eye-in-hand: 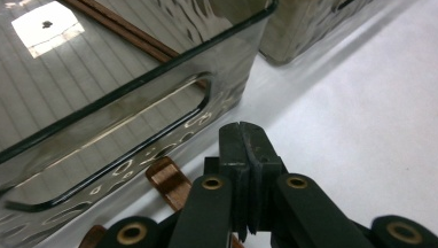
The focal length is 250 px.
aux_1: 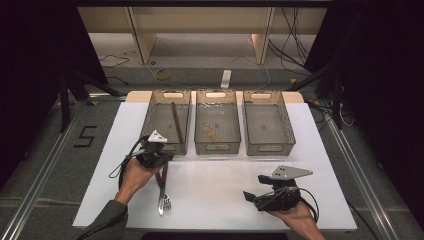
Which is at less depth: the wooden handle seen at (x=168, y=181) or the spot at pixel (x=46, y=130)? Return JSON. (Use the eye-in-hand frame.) {"result": "spot at pixel (x=46, y=130)"}
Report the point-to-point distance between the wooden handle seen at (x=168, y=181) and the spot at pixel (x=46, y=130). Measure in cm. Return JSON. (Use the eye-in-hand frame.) {"result_cm": 7.3}
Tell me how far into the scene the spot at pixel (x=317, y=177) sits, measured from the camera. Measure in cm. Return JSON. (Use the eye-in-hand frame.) {"result_cm": 14.5}
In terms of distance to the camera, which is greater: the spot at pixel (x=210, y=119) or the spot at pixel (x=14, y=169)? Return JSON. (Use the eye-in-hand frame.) {"result": "spot at pixel (x=210, y=119)"}
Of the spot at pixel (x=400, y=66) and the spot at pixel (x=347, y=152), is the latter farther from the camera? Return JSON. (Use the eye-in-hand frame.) {"result": false}
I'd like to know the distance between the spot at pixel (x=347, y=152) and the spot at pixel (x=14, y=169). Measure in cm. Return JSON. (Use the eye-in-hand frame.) {"result_cm": 16.0}
